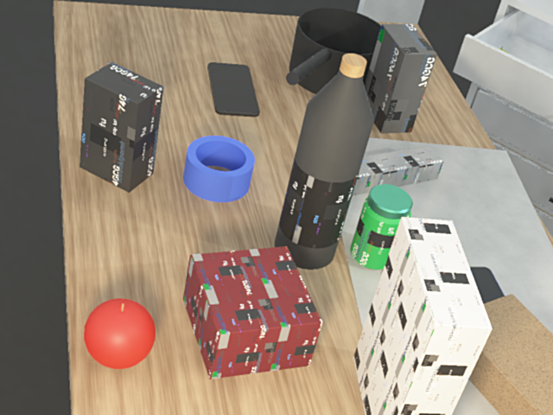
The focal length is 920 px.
Question: Between the spot at (322, 193) and the box located at (398, 169), how far is it?
[1] 2 feet
[2] 1 foot
Answer: 2

Question: Which would the camera see as farther away: the pot located at (332, 35) or the box located at (398, 169)?
[1] the box
[2] the pot
Answer: 2

Question: From where this photo was taken, how far away is the spot at (85, 136)?
[1] 4 feet
[2] 2 feet
[3] 8 feet
[4] 16 feet
Answer: 1

Question: I want to know how far the spot at (425, 177) is from the camera. Roughly is fine.
Answer: 5 feet

Question: How far from the camera would you say the spot at (527, 251) is?
[1] 5 feet
[2] 3 feet
Answer: 1

Question: Can you tell how far the spot at (322, 193) is from the camera?
[1] 2 feet
[2] 7 feet
[3] 4 feet
Answer: 3

